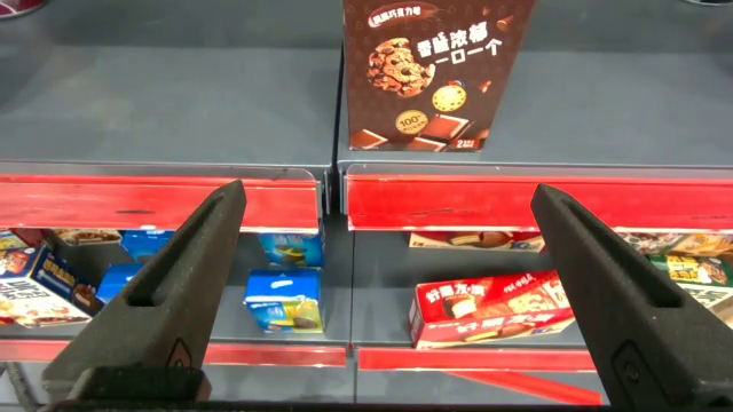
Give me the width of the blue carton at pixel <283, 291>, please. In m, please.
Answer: Maybe 0.096m.
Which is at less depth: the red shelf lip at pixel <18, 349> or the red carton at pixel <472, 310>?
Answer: The red carton is nearer the lens.
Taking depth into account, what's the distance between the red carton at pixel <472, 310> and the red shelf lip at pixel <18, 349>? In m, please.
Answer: Best guess: 0.686m.
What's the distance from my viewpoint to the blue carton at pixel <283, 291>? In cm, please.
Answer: Maybe 49.0cm.
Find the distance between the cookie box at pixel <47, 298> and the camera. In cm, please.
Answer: About 51.5cm from the camera.
